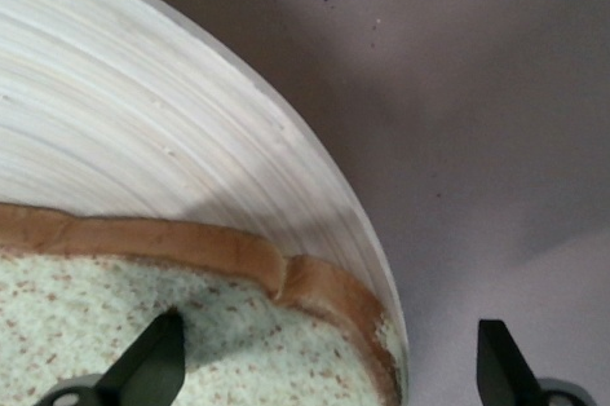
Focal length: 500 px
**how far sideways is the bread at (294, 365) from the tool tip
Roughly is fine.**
Estimate: 1 cm left.

